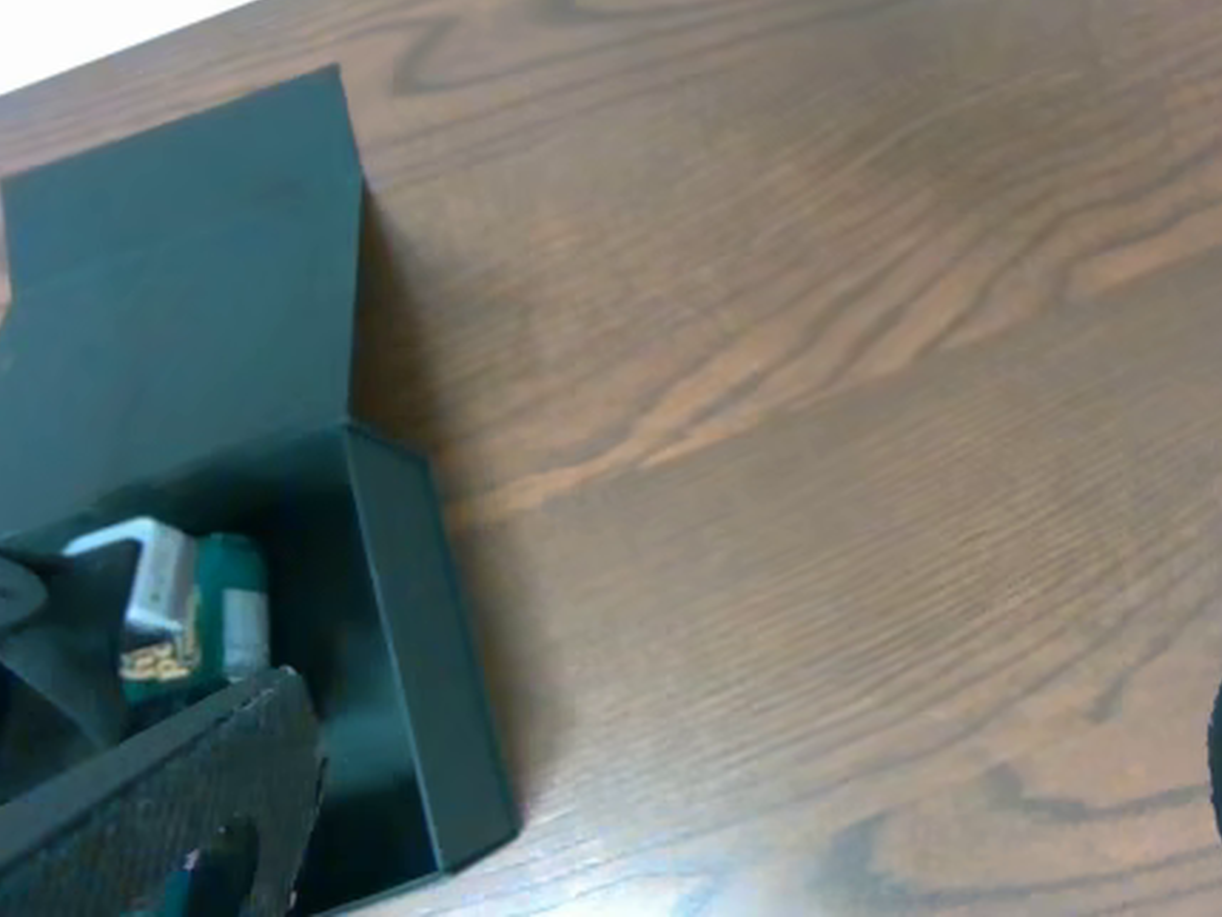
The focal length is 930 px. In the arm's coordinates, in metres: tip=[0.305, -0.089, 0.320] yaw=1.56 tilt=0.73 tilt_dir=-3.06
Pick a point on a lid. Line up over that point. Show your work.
Lid: at (172, 346)
Where the gripper would land: (814, 699)
Gap right in the picture ≈ -0.296 m
Gap up in the picture ≈ 0.153 m
Picture right, in the arm's axes = (cos(yaw), sin(yaw)) = (cos(1.56), sin(1.56)) = (0.011, 1.000)
Picture up, in the arm's axes = (-sin(yaw), cos(yaw)) = (-1.000, 0.011)
Move = gap right × picture right + gap up × picture up = -0.296 × (0.011, 1.000) + 0.153 × (-1.000, 0.011) = (-0.156, -0.294) m
New position = tip + move = (0.305, -0.089) + (-0.156, -0.294) = (0.149, -0.383) m
Distance to move = √((-0.156)² + (-0.294)²) = 0.333 m
Lined up before the move (within 0.02 m)? 0.333 ≥ 0.02, so no
